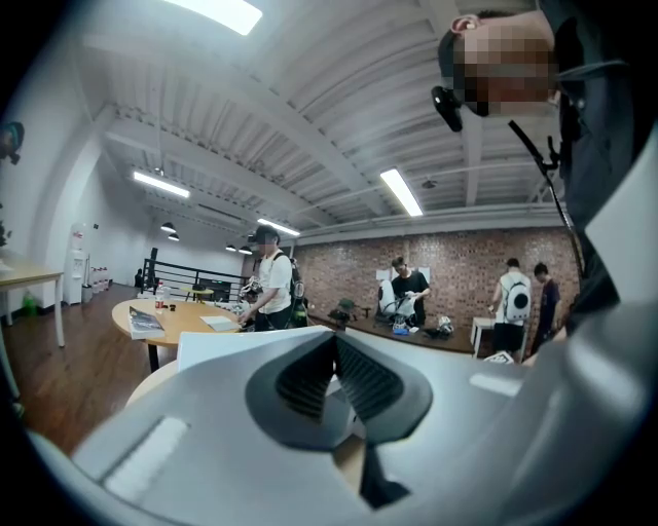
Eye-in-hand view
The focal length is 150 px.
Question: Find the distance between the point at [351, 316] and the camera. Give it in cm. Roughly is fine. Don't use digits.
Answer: three hundred thirty-three centimetres

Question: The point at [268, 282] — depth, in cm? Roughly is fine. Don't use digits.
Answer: one hundred twenty-six centimetres

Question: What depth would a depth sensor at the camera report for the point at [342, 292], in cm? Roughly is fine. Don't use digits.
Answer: three hundred sixty-three centimetres

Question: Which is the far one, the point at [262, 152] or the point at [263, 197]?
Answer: the point at [263, 197]

